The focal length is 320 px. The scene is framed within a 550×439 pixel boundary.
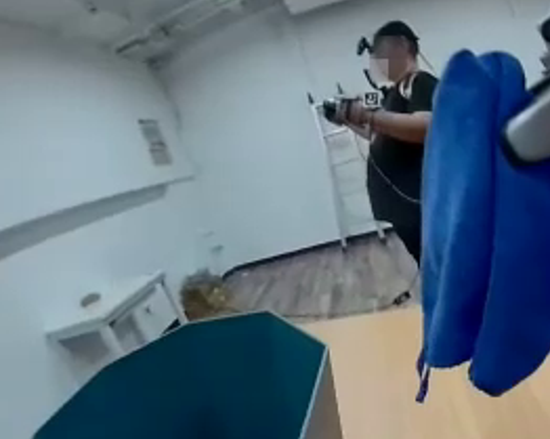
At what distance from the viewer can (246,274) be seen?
427.5cm

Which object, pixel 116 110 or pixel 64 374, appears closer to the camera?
pixel 64 374

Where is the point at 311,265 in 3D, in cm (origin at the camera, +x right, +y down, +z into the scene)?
(43.8, 53.9, 375.9)

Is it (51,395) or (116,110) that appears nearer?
(51,395)

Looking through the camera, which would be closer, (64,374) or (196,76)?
(64,374)

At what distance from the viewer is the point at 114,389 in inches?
10.39

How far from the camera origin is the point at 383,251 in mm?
3508

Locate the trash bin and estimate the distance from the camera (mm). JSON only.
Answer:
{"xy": [177, 416], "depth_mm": 289}

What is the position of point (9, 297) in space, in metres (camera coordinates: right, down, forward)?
(-1.750, 0.399, 1.713)

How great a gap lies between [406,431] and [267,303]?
9.023 feet

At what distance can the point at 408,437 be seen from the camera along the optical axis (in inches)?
15.05

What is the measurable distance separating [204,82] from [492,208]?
14.955ft

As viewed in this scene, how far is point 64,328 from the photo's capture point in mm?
1815

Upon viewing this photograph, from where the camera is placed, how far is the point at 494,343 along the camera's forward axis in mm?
131

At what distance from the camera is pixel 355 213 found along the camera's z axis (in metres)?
4.11

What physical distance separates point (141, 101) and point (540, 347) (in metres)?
4.28

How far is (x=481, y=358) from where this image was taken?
0.13 meters

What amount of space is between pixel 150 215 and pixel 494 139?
3.57 metres
